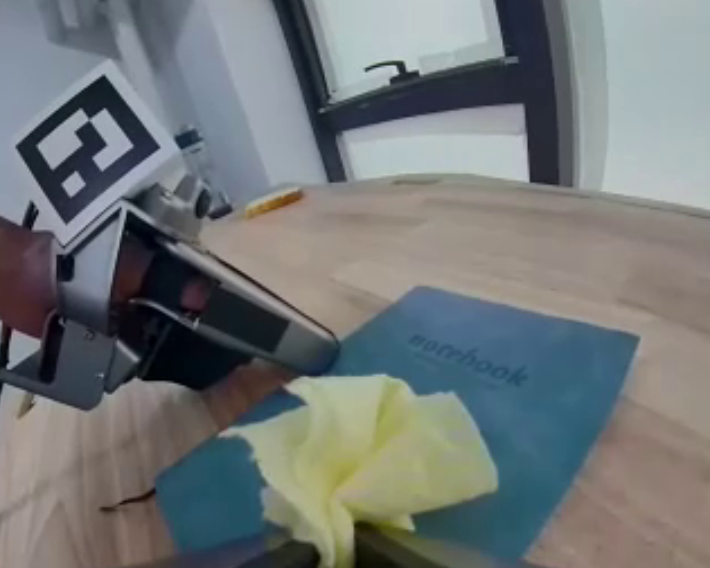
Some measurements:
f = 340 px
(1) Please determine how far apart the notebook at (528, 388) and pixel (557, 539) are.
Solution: 2.5 inches.
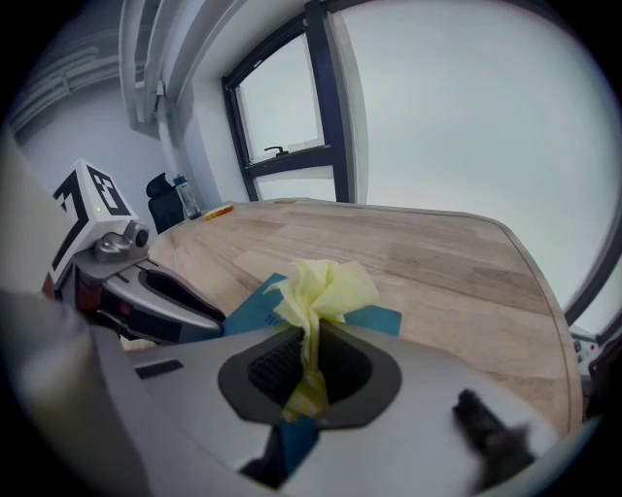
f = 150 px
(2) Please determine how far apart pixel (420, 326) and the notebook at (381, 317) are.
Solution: 1.6 inches.
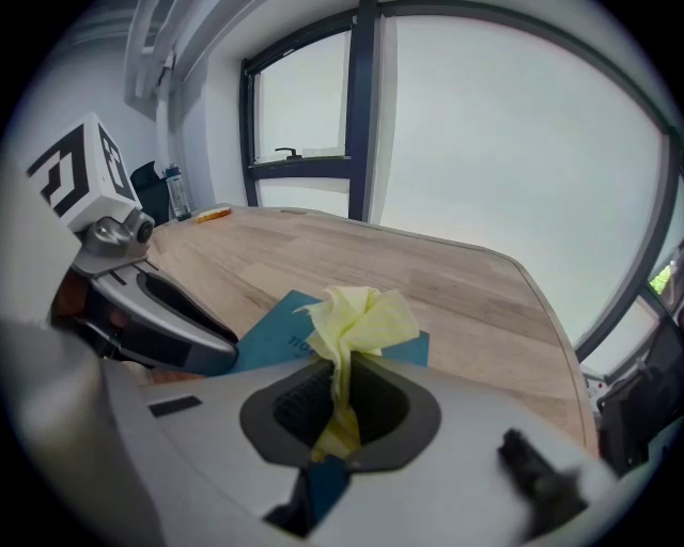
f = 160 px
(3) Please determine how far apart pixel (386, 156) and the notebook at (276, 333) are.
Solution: 32.4 inches.
